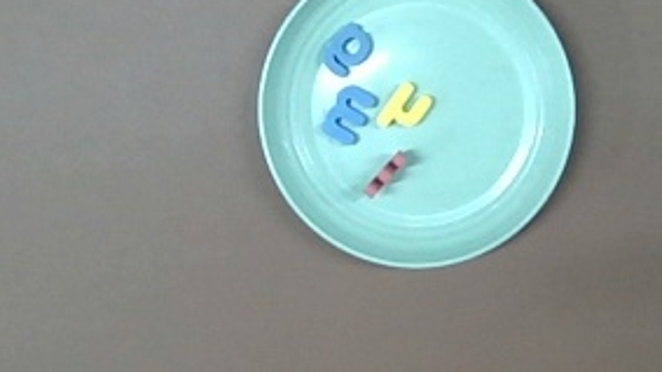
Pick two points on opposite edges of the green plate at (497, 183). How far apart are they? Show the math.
Actual span ≈ 20.2 cm
Opposite edges: (256, 109), (576, 109)
Span in pixels = 576 - 256 = 320 px
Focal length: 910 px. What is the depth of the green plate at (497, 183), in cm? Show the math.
Distance from the camera = focal length * actual span / span in pixels = 910 * 20.2 / 320 = 57.4 cm
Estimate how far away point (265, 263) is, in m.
0.620
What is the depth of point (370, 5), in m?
0.582
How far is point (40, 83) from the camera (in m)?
0.619
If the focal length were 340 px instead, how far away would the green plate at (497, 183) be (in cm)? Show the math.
Distance from the camera = focal length * actual span / span in pixels = 340 * 20.2 / 320 = 21.5 cm
